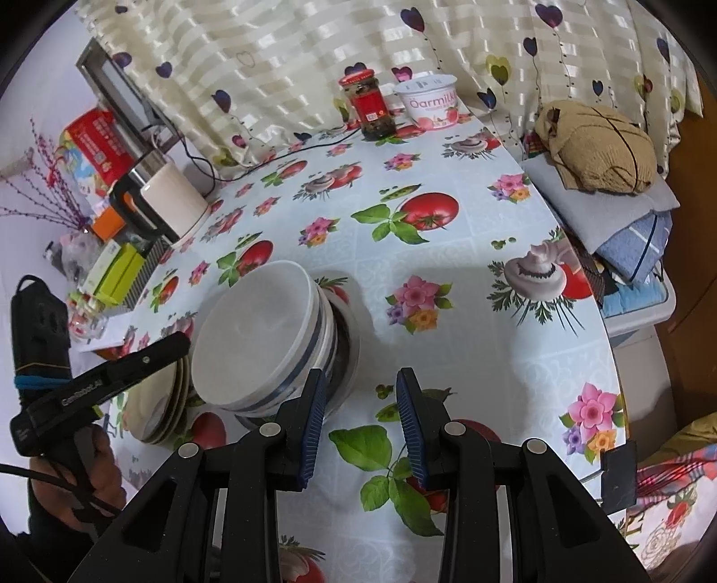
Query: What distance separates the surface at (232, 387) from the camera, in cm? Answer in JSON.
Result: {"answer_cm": 15.5}
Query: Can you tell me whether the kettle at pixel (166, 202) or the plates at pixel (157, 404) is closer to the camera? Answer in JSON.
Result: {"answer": "plates"}
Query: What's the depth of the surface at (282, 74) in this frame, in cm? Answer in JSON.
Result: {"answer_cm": 42.7}
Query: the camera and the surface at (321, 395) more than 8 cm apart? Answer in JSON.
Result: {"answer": true}
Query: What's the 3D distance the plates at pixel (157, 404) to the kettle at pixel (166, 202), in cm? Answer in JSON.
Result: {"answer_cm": 44.9}
